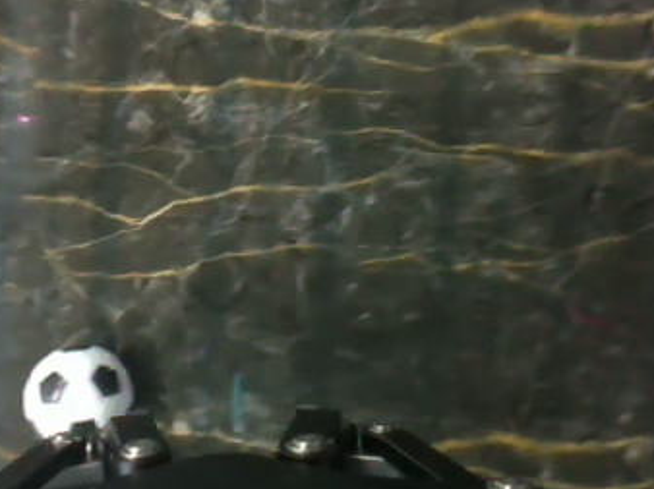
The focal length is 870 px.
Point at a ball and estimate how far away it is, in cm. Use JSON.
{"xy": [76, 389], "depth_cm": 27.9}
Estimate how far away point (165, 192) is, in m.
0.312
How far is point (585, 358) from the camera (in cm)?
30.4
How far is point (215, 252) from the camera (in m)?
0.312
